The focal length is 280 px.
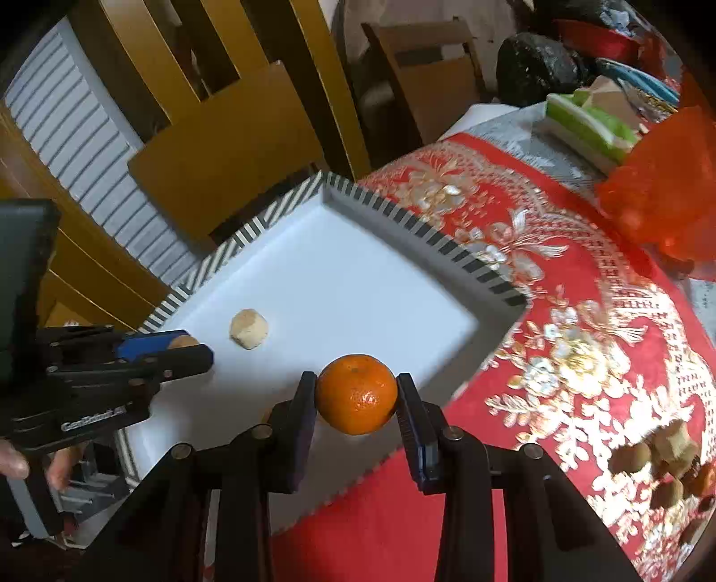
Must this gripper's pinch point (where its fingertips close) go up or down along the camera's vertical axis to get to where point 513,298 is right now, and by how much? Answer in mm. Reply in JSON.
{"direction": "up", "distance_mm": 43}

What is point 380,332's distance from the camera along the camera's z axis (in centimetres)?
19.4

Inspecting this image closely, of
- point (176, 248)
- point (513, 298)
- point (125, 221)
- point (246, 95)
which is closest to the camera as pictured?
point (513, 298)

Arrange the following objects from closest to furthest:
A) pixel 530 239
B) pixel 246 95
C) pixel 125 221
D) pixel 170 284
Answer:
1. pixel 530 239
2. pixel 246 95
3. pixel 125 221
4. pixel 170 284

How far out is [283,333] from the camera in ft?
0.699

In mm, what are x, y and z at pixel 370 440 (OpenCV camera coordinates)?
(11, 83, 159)

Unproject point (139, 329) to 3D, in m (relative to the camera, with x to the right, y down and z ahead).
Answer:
(-0.215, 0.021, 0.215)

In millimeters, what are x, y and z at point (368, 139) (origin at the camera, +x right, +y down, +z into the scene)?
(46, -504, 706)

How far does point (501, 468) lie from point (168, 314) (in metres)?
0.288

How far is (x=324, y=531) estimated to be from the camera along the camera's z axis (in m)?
0.136

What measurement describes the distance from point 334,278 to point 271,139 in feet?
1.533

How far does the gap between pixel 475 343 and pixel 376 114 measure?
0.748 meters

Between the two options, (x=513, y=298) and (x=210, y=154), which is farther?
(x=210, y=154)

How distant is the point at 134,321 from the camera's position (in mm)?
534

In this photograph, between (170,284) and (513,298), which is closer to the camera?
(513,298)

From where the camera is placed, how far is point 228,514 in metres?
0.042

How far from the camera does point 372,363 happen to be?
0.109 m

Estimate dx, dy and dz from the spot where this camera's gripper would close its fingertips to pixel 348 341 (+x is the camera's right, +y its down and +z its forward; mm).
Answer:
(-4, -13, 67)

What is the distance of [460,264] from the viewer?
0.177m

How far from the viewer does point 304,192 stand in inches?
9.87

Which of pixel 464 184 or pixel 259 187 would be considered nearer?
pixel 464 184

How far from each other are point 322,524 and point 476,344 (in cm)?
15.9

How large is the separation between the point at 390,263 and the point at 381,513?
18.5 cm

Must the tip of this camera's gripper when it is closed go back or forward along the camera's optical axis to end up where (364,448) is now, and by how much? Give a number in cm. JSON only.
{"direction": "forward", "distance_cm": 2.8}

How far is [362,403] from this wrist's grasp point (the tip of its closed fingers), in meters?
0.031

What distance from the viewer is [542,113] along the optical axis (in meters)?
0.308

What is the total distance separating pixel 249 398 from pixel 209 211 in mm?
497
